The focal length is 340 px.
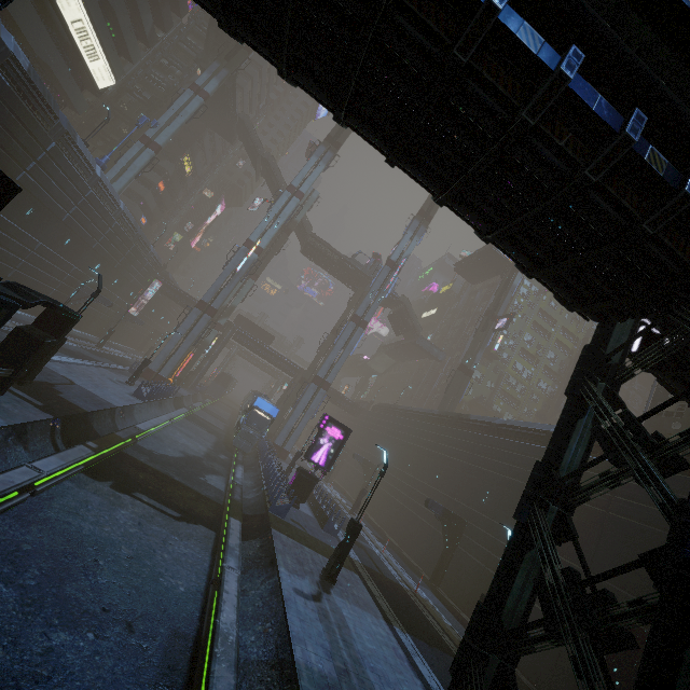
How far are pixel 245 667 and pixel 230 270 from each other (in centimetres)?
3665

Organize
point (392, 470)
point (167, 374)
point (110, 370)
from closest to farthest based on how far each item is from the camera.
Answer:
1. point (110, 370)
2. point (167, 374)
3. point (392, 470)

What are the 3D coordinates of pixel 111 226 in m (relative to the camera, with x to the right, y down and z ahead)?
(-23.74, -12.01, 35.09)

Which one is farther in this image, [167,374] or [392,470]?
[392,470]

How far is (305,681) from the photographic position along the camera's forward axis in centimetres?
782

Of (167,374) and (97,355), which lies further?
(167,374)

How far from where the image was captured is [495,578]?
6.74 m

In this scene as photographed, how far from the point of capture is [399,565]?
2391 centimetres

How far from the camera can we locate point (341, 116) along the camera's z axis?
674 cm

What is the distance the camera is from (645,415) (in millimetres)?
6172

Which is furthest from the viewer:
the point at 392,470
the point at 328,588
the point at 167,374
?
the point at 392,470

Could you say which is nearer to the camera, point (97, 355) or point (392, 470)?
point (97, 355)

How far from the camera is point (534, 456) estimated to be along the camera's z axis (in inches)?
957

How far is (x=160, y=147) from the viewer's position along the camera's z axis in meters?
38.9

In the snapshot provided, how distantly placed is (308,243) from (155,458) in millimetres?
43660

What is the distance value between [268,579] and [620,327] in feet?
43.4

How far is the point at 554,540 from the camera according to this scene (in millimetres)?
6996

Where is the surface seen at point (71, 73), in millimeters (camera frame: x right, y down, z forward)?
(-28667, -28441, 36188)

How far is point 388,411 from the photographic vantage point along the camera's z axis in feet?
170

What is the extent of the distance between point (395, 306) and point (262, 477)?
43105 millimetres

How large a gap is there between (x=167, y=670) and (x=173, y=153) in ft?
220

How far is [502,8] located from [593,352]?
6703 mm

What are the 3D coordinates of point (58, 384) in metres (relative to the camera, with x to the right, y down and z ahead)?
(-14.66, 2.02, 17.67)
